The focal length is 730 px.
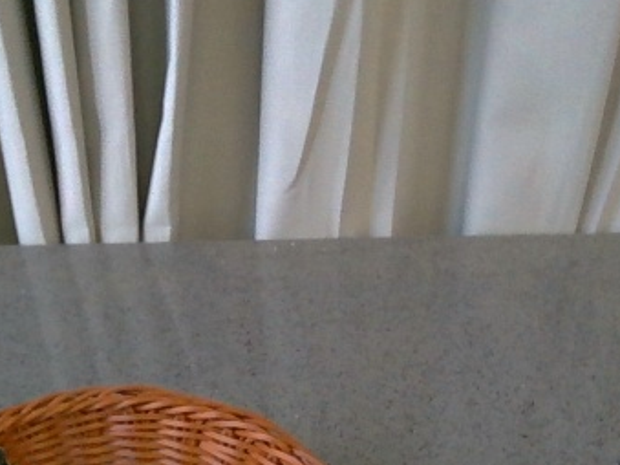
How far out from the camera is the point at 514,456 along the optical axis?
0.430m

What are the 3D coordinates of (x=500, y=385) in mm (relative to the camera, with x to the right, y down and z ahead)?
(127, 102, 489)

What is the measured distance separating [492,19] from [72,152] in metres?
0.347

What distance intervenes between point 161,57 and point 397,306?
269 mm

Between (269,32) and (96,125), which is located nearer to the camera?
(269,32)

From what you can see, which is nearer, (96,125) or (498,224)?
(96,125)

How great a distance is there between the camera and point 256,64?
601 mm

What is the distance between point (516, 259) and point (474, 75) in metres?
0.158

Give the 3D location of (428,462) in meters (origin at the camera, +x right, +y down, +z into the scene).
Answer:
(0.070, 0.135, 0.424)

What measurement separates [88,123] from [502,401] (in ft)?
1.263

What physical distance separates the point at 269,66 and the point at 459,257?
231 mm

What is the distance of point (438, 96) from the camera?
24.60 inches

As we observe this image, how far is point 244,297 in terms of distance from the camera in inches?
22.73

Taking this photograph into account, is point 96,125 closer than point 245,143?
Yes

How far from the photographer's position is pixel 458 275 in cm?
61.6

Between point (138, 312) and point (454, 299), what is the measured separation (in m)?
0.248

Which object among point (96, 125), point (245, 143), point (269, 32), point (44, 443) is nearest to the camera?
point (44, 443)

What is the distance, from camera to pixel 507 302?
22.85 inches

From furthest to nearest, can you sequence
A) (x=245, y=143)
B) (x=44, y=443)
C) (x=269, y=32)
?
(x=245, y=143) > (x=269, y=32) > (x=44, y=443)

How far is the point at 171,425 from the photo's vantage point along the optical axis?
0.356 m

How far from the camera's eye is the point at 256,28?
587mm

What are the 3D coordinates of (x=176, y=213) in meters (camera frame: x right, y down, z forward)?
(-0.118, -0.017, 0.643)

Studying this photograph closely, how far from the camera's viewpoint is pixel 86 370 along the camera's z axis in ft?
1.600
